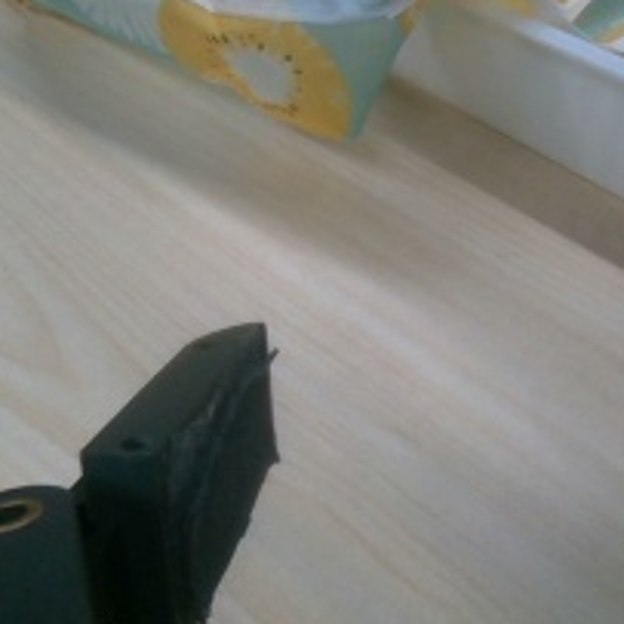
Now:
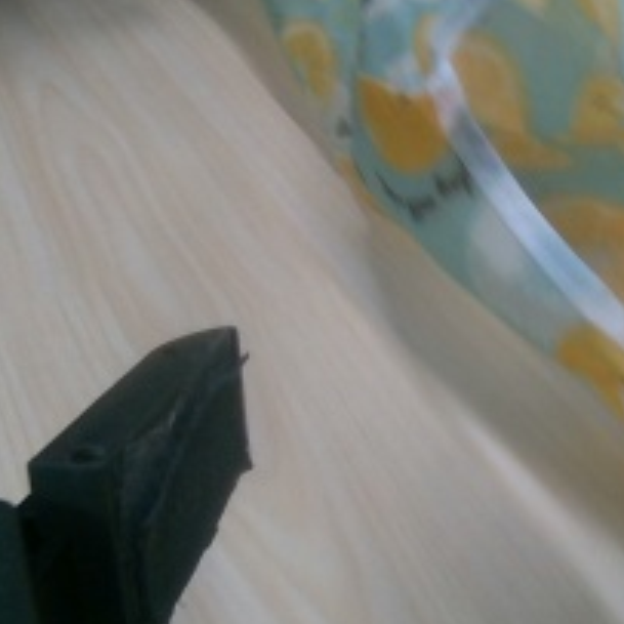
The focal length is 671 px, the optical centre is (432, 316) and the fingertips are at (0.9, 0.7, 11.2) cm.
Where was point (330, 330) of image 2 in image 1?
out of view
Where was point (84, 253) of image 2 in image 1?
out of view
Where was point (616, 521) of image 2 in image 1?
[288, 211]
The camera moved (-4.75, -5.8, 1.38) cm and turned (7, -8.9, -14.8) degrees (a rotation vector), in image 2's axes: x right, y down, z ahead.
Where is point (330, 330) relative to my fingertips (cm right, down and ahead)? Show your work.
In image 1: out of view, so can't triangulate
Estimated depth ≈ 19.0 cm
Right of the camera = (x - centre x) × depth / focal length = (330 - 432) × 19.0 / 671 = -2.9 cm
Down from the camera = (y - centre y) × depth / focal length = (330 - 316) × 19.0 / 671 = 0.4 cm
From the fingertips = (right, down, depth) - fingertips = (-2.9, 0.4, 19.0) - (0.9, 0.7, 11.2) = (-3.8, -0.3, 7.8) cm
Would the fingertips close on that exact spot? no
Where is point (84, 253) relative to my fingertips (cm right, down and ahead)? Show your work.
In image 1: out of view, so can't triangulate
Estimated depth ≈ 21.1 cm
Right of the camera = (x - centre x) × depth / focal length = (84 - 432) × 21.1 / 671 = -10.9 cm
Down from the camera = (y - centre y) × depth / focal length = (253 - 316) × 21.1 / 671 = -2.0 cm
From the fingertips = (right, down, depth) - fingertips = (-10.9, -2.0, 21.1) - (0.9, 0.7, 11.2) = (-11.8, -2.7, 9.9) cm
Would the fingertips close on that exact spot? no
